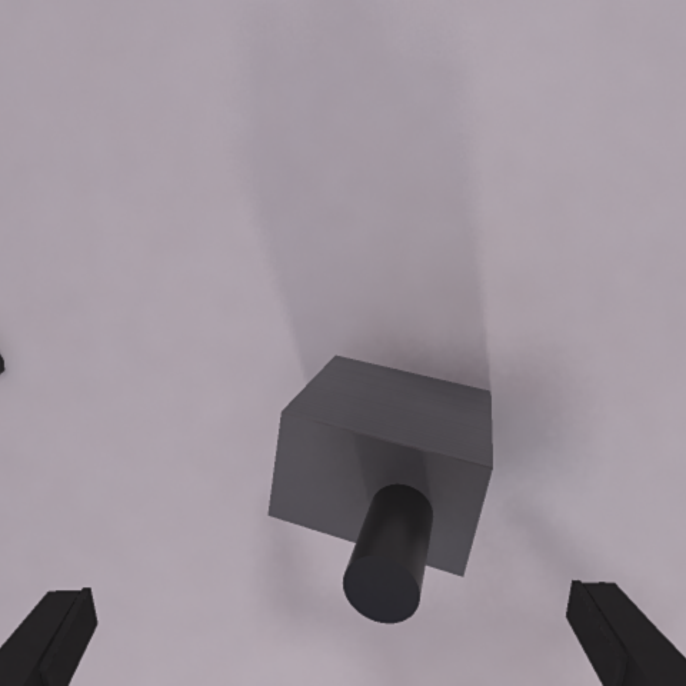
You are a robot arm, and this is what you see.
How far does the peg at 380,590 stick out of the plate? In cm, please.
4
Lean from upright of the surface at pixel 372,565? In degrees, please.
90
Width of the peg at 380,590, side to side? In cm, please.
2
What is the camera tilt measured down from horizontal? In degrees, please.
69
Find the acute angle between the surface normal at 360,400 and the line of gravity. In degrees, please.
90
